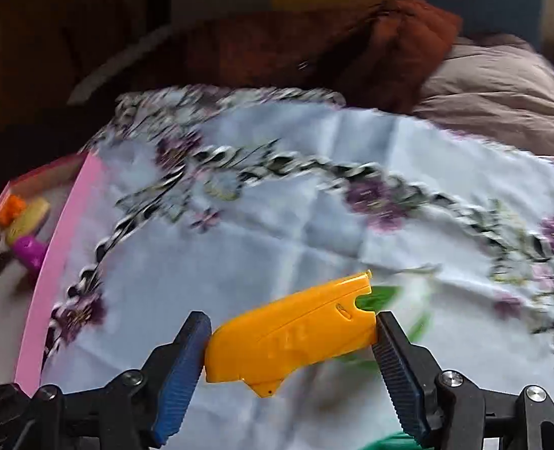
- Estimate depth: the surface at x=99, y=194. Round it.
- Approx. 31 centimetres
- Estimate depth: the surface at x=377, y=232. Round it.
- Approx. 25 centimetres
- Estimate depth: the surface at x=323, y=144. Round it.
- Approx. 32 centimetres
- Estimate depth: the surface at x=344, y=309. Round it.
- Approx. 11 centimetres
